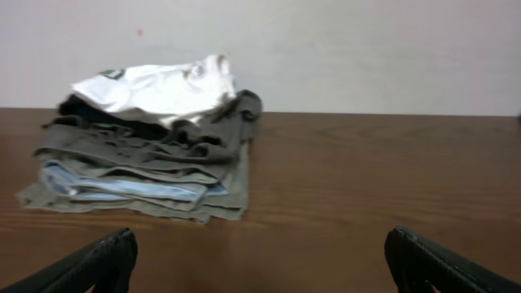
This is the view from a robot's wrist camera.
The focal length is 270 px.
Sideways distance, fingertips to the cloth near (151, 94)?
6.0 in to the left
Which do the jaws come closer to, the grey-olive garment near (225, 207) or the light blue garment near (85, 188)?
the grey-olive garment
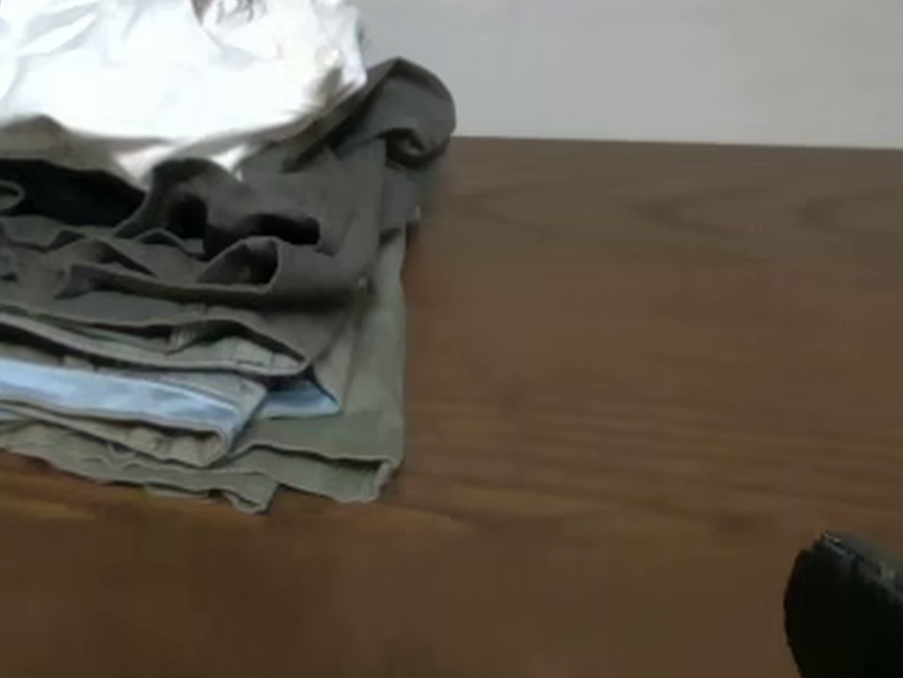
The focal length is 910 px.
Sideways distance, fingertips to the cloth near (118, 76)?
4.0 in to the left
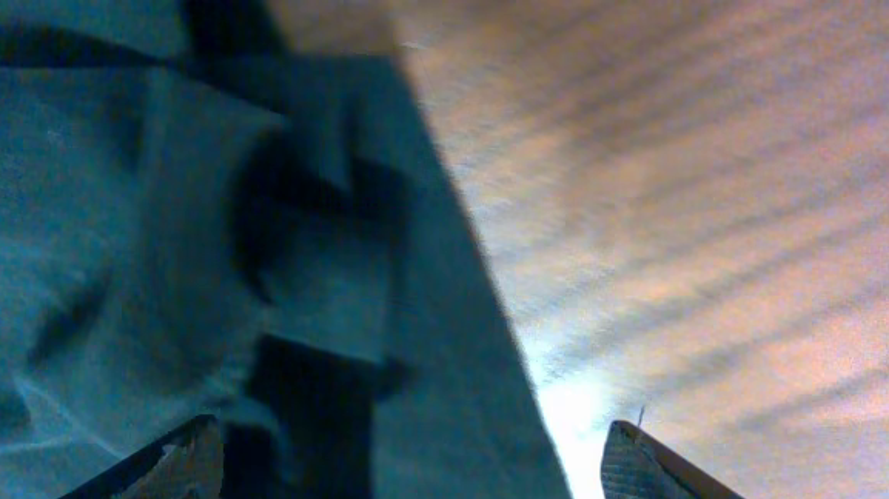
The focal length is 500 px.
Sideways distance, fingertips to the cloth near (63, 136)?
3.2 in to the left
